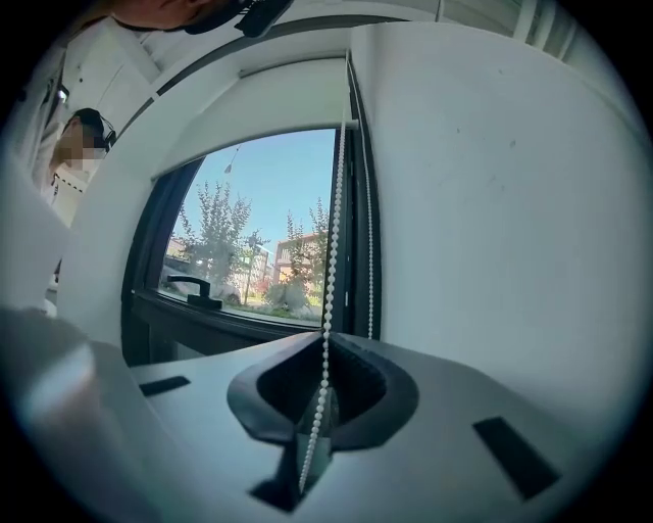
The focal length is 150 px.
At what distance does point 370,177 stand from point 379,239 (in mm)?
118

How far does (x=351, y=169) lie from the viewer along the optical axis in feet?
1.014

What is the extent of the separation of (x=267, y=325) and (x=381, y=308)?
20.0cm

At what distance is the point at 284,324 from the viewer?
10.65 inches

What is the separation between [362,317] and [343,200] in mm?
215

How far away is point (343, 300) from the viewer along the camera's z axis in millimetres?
240

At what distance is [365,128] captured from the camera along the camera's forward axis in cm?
29.1

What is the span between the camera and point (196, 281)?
11.82 inches

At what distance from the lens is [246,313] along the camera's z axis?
30.6 cm

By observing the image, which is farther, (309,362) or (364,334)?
(364,334)

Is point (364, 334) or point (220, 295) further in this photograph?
point (220, 295)

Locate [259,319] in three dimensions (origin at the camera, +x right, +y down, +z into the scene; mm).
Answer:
(-136, 118, 281)

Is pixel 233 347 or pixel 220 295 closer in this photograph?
pixel 233 347

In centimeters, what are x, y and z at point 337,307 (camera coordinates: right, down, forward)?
(1.5, 7.7, 23.9)

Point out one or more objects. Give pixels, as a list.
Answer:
- dark window handle (201, 290)
- chain (332, 256)

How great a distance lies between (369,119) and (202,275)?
0.583 m

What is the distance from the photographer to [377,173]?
0.809 feet

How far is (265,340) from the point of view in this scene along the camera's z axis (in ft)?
0.784
